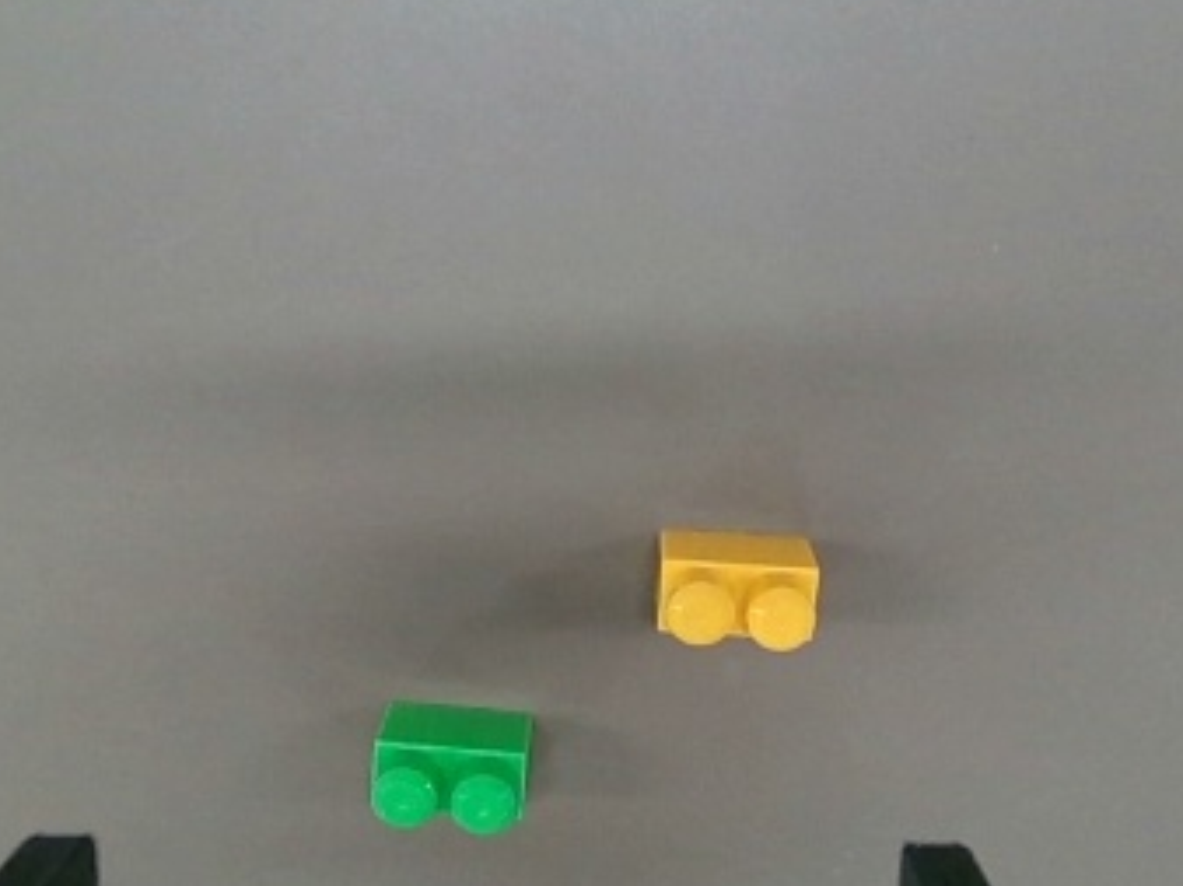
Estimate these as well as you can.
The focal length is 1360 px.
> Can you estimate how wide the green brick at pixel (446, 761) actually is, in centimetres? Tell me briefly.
The green brick at pixel (446, 761) is approximately 4.2 centimetres in width.
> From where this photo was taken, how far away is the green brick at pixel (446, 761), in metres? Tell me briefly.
The green brick at pixel (446, 761) appears at a camera distance of 0.551 metres.
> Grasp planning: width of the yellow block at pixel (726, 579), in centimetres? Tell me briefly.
The physical width of the yellow block at pixel (726, 579) comes out to 4.1 centimetres.
